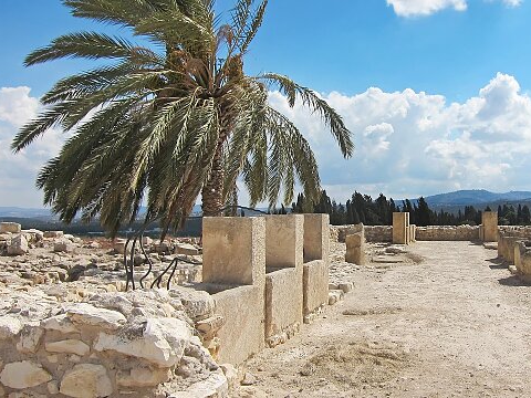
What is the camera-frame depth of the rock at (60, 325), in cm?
385.0
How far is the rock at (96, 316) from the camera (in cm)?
383.4
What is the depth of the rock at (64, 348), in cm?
384.2
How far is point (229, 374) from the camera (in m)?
4.766
